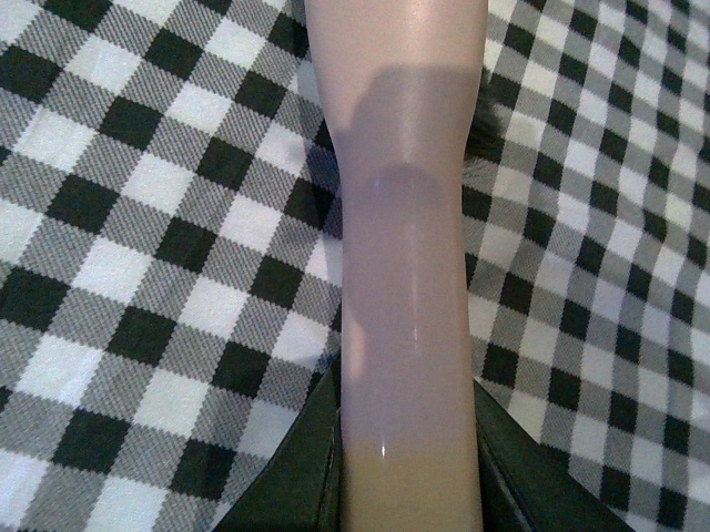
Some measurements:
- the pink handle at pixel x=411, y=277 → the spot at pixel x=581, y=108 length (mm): 116
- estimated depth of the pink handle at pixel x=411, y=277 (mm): 78
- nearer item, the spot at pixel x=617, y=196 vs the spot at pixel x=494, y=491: spot at pixel x=494, y=491
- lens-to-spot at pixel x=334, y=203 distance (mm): 119
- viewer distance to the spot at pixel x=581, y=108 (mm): 152
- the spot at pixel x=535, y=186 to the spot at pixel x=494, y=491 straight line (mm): 98
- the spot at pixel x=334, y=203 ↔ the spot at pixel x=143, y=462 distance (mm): 76
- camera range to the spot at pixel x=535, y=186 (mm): 138
